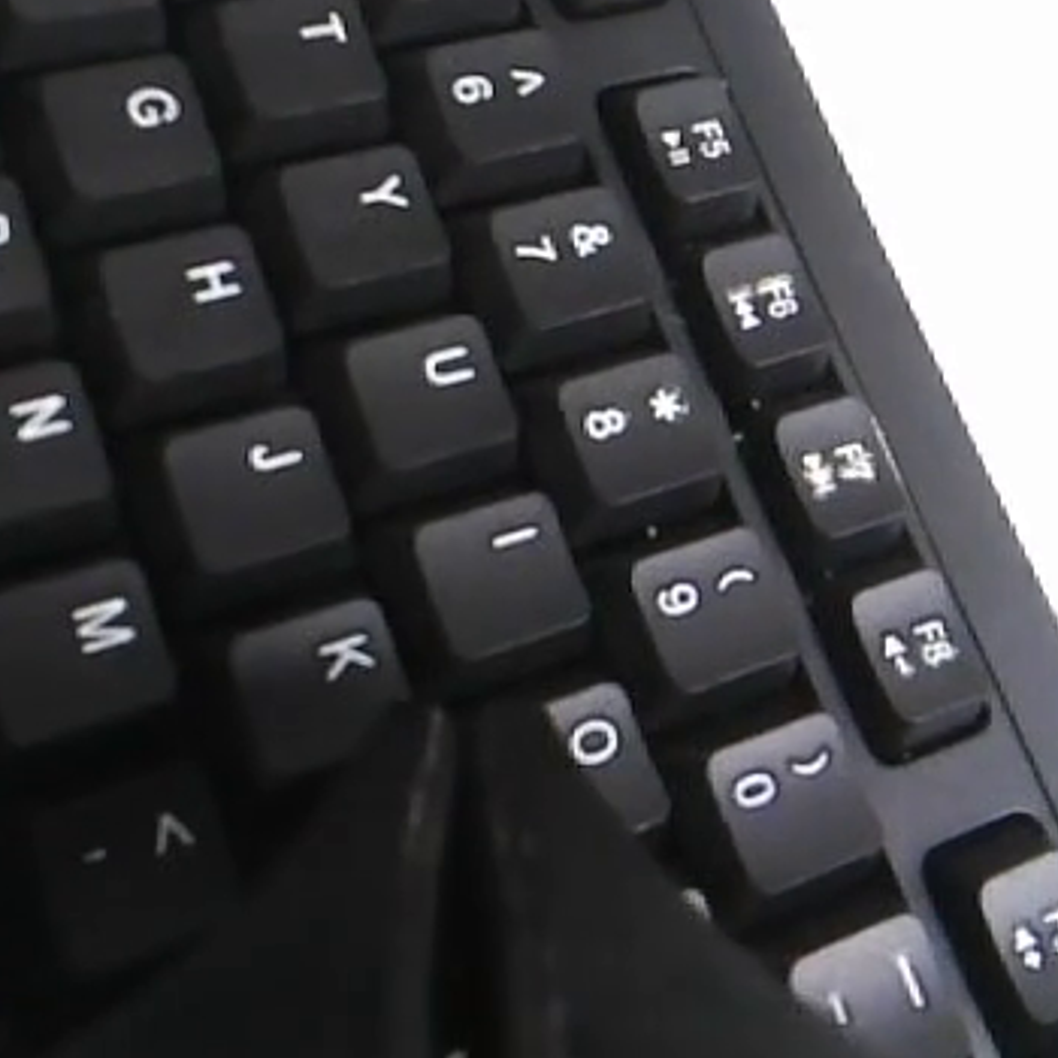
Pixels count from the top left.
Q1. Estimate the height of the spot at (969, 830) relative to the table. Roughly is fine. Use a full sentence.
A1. The spot at (969, 830) is 2 cm above the table.

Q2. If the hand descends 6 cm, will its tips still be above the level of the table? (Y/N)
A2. N

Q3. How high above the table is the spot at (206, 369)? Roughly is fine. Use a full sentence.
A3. The spot at (206, 369) is 2 cm above the table.

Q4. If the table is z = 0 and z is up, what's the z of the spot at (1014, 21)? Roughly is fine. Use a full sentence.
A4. Measured up from the table, the spot at (1014, 21) is at 0 cm.

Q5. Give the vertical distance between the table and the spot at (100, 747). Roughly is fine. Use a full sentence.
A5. The spot at (100, 747) is 2 cm above the table.

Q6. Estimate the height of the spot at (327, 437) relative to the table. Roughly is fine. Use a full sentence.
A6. The spot at (327, 437) is 2 cm above the table.

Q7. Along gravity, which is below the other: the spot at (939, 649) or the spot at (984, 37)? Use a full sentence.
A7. Of the spot at (939, 649) and the spot at (984, 37), the spot at (984, 37) is lower.

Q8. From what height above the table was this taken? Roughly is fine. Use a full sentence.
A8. The camera is 15 cm above the table.

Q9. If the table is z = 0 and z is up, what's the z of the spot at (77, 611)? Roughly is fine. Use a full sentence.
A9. Measured up from the table, the spot at (77, 611) is at 2 cm.

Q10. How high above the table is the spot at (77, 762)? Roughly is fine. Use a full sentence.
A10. Relative to the table, the height of the spot at (77, 762) is 2 cm.

